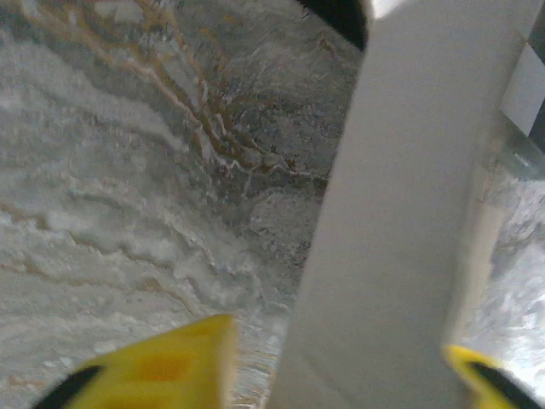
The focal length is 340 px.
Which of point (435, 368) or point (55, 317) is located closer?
point (435, 368)

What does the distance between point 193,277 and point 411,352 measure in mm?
117

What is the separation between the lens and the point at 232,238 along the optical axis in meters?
0.170

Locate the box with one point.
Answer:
(400, 221)

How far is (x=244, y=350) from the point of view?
0.189m

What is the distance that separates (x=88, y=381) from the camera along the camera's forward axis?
0.059 m

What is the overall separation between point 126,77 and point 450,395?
0.144 m

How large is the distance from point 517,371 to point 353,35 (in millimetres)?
418

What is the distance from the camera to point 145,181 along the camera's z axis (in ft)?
0.473

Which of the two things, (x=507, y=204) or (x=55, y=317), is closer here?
(x=55, y=317)

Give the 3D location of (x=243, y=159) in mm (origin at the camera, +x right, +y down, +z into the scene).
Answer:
(-16, -22, 164)

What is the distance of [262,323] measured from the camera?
0.626 ft

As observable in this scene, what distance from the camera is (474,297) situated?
0.298 meters

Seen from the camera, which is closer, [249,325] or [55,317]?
[55,317]

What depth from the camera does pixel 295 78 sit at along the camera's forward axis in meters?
0.167

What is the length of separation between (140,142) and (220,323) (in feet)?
0.296

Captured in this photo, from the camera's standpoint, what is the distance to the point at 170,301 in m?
0.162

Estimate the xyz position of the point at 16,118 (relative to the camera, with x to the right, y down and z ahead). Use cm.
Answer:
(-9.3, -3.1, 11.8)
